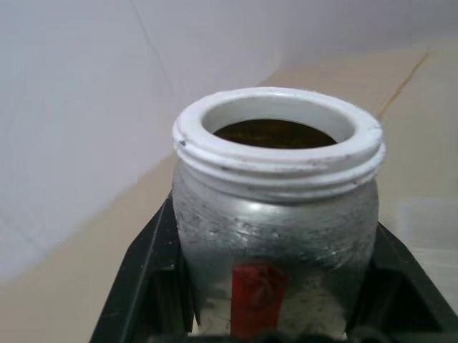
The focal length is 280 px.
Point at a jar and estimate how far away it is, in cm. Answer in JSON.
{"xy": [291, 212], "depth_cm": 5.2}
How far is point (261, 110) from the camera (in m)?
0.07
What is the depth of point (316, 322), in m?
0.06
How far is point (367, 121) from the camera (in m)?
0.06
